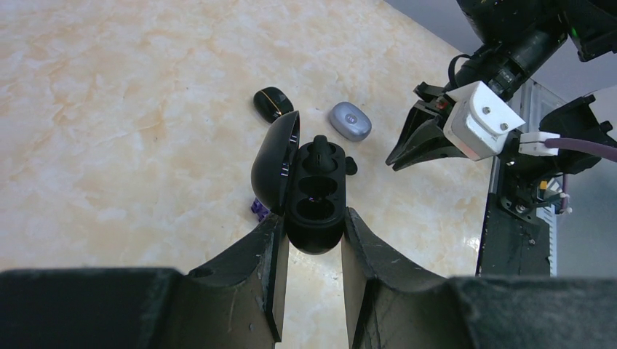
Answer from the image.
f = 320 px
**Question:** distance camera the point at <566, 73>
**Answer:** 68.9 centimeters

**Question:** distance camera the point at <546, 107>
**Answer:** 68.8 centimeters

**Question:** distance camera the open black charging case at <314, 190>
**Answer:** 13.3 centimeters

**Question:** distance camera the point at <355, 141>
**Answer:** 45.3 centimeters

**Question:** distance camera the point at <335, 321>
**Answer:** 33.6 centimeters

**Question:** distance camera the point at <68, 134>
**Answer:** 33.3 centimeters

